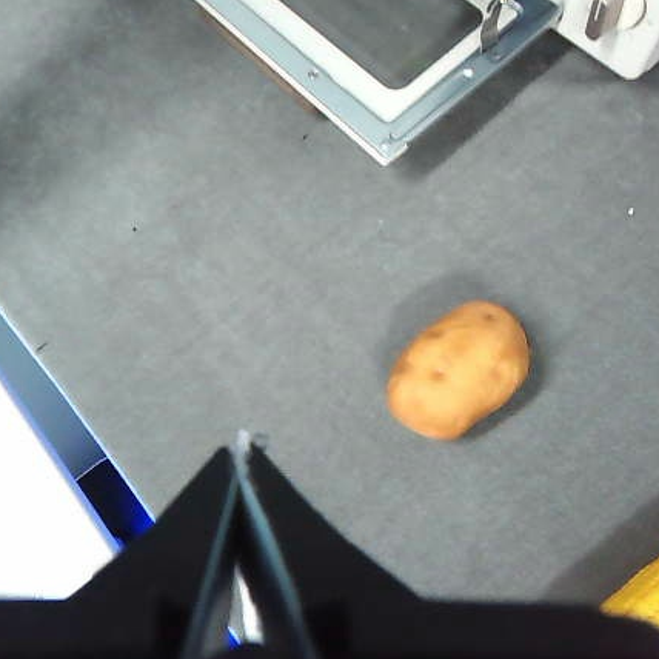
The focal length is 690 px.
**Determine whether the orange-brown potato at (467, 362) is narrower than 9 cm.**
yes

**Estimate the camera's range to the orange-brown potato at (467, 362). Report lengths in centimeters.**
About 39 cm from the camera.

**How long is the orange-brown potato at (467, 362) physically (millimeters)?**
It comes to about 89 mm.

